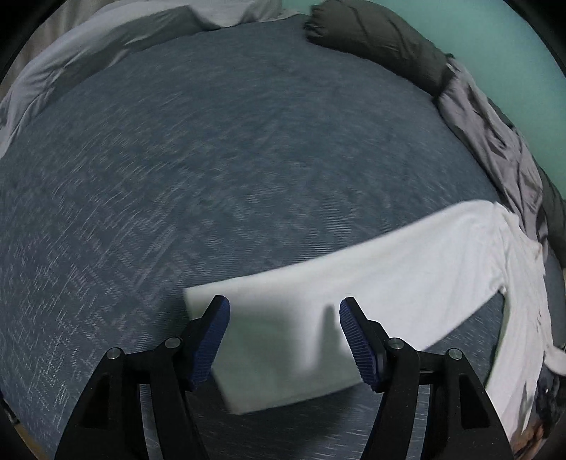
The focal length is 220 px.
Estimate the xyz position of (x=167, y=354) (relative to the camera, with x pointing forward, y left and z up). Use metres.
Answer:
(0.065, 0.042, -0.041)

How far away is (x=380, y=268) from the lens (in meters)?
0.162

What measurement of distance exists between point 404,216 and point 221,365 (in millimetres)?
221

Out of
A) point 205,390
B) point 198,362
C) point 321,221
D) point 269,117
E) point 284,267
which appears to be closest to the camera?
point 198,362

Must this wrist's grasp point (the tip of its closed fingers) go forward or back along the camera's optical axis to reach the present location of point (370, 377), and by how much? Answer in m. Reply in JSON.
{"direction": "back", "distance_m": 0.065}

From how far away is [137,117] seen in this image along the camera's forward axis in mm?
185

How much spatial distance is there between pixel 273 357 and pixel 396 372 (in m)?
0.083

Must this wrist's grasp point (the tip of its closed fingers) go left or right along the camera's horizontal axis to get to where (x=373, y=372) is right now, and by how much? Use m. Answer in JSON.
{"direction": "right", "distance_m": 0.033}

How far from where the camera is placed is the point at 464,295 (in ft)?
0.606

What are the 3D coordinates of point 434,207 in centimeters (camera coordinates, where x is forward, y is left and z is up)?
(23.4, -19.9, 4.6)

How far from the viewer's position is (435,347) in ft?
0.514

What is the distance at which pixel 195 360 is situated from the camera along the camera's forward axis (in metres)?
0.066

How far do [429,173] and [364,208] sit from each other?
17.5cm

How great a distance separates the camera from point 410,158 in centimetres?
26.8

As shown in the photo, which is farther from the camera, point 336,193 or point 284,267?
point 336,193

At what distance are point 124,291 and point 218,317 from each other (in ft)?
0.265

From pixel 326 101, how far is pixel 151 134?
0.250 metres

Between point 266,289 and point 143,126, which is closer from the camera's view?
point 266,289

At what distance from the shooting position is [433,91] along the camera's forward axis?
0.483 meters

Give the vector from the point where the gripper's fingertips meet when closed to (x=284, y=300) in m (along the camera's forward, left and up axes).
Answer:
(0.007, -0.001, -0.002)

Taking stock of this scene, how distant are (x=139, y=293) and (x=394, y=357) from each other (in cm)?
14.8

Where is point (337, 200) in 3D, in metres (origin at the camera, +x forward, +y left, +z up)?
(0.195, -0.051, 0.039)

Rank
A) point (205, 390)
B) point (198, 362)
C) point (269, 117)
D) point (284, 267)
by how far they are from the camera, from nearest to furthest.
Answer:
1. point (198, 362)
2. point (205, 390)
3. point (284, 267)
4. point (269, 117)

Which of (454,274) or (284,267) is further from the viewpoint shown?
(454,274)

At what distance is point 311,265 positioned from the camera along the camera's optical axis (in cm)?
15.0

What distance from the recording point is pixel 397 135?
0.290 m

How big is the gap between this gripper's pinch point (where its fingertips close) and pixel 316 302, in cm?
2.6
